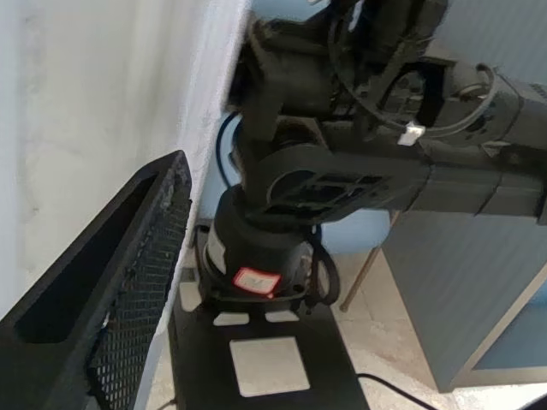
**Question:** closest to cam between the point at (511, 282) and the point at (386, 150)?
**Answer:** point at (386, 150)

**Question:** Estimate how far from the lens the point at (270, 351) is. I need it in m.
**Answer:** 0.481

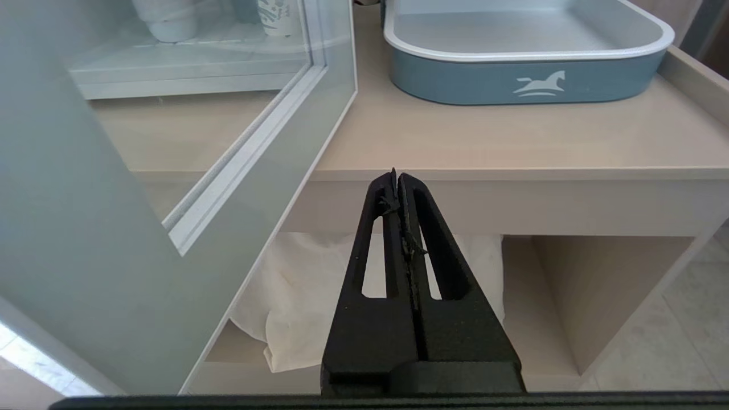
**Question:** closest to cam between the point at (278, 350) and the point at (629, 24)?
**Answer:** point at (629, 24)

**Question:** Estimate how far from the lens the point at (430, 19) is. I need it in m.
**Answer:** 0.656

